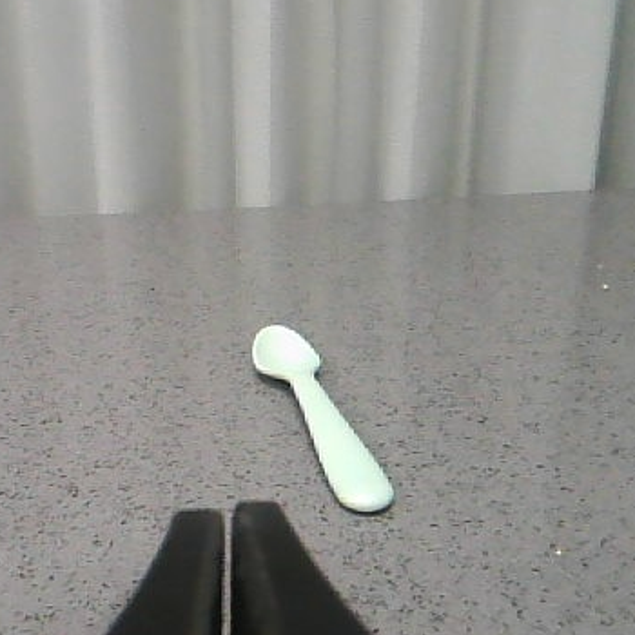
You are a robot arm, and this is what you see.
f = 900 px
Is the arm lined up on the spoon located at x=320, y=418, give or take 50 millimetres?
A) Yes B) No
B
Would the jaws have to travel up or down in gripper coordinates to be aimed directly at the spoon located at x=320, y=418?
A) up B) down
B
